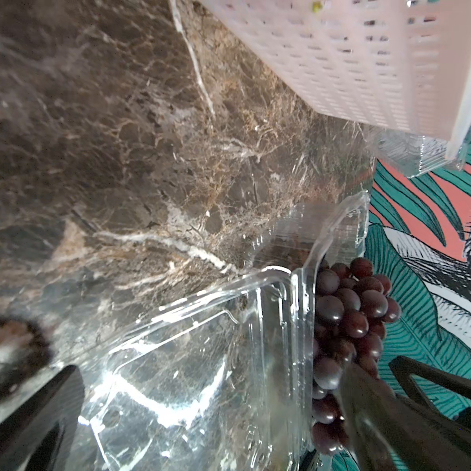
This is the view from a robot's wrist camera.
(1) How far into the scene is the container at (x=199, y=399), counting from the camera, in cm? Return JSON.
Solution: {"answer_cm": 18.1}
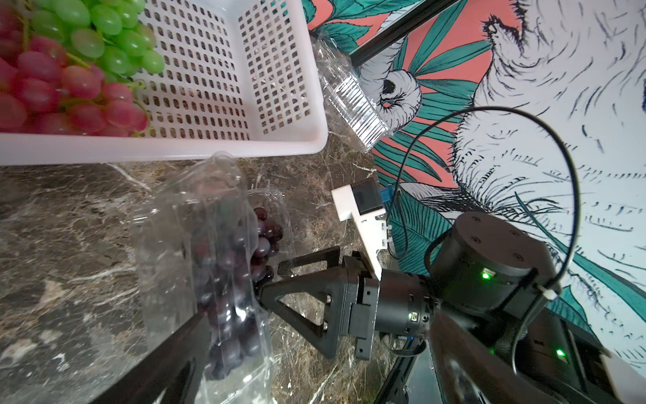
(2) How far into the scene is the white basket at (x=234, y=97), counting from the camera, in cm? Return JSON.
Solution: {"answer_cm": 31.3}
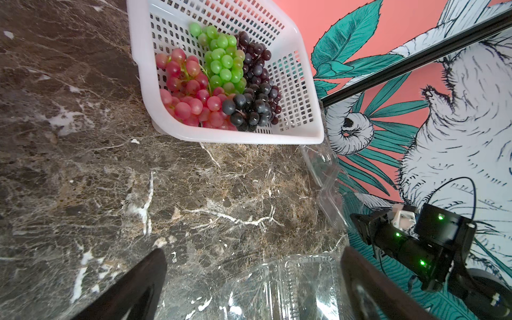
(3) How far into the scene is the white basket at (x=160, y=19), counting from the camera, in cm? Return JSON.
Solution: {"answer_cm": 27.9}
